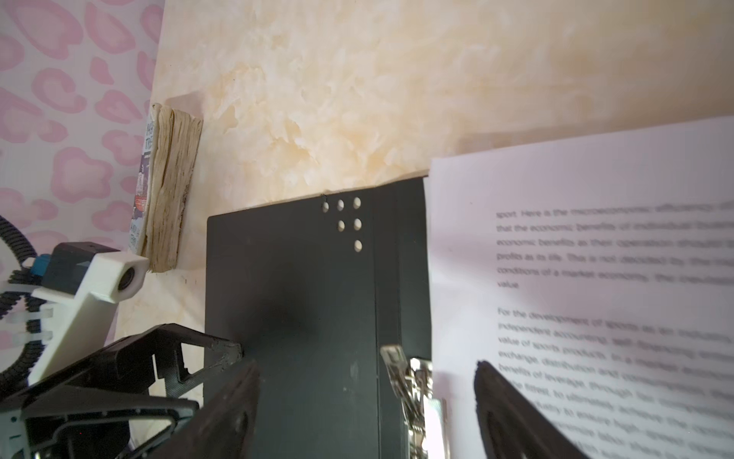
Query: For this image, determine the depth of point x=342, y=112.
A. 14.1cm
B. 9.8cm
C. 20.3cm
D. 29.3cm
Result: C
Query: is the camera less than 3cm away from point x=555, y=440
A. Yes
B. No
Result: B
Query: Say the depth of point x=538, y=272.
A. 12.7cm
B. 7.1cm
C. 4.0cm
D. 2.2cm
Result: A
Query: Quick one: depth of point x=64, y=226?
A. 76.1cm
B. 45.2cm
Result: B
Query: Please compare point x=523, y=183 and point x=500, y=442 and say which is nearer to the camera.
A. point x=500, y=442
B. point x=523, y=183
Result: A
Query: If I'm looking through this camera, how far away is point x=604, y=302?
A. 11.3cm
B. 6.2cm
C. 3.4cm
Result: A
